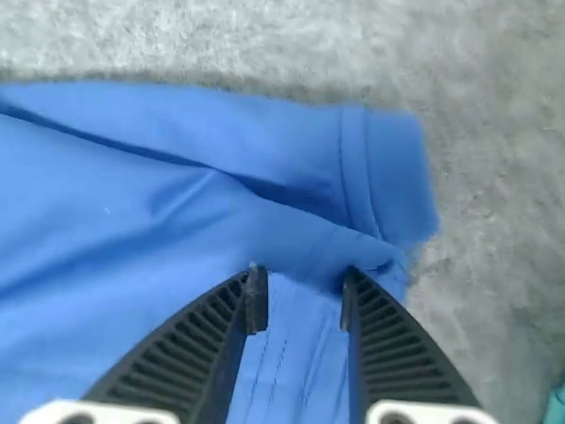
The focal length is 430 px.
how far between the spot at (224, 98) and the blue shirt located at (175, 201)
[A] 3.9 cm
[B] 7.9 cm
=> [A]
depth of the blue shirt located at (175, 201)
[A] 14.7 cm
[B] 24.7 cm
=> [A]
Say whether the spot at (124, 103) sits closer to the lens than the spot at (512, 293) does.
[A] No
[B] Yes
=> [B]
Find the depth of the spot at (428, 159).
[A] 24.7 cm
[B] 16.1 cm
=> [B]
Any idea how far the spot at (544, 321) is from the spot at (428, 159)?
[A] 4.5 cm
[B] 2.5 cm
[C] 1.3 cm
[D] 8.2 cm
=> [D]
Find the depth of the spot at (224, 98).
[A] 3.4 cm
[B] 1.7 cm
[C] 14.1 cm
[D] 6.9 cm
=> [C]
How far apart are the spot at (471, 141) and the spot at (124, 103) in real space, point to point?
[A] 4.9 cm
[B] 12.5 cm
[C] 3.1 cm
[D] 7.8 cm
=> [B]
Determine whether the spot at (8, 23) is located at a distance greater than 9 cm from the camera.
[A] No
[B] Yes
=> [B]
